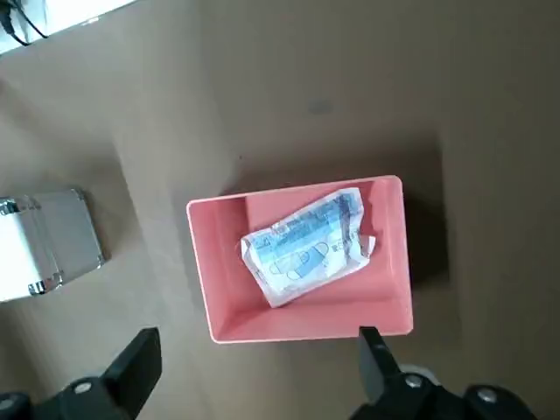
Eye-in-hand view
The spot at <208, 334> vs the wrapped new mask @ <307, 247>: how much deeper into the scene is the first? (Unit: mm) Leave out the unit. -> 94
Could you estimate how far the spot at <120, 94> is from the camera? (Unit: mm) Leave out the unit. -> 616
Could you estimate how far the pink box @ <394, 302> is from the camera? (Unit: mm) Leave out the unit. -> 588
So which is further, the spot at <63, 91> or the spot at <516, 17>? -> spot at <63, 91>
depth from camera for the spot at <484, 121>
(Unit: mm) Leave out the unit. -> 532
